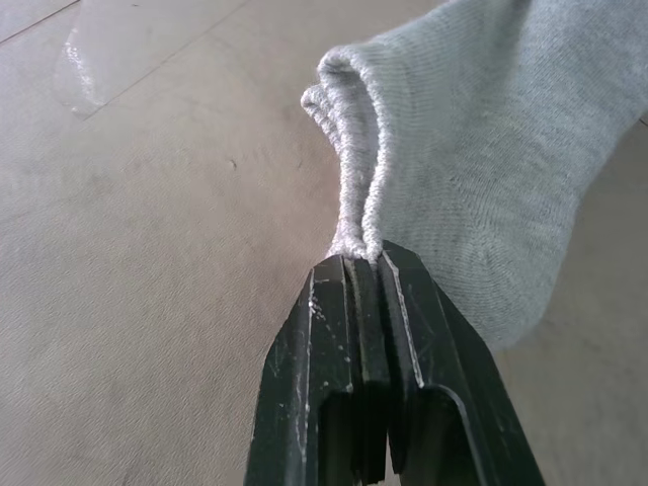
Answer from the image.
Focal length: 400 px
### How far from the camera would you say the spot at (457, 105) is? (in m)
0.12 meters

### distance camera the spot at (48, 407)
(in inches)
3 inches

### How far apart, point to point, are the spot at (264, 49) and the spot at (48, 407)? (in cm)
12 centimeters

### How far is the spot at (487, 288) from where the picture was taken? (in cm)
10 centimeters

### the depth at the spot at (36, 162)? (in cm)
11 centimeters

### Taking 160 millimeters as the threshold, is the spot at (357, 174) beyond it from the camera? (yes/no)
no

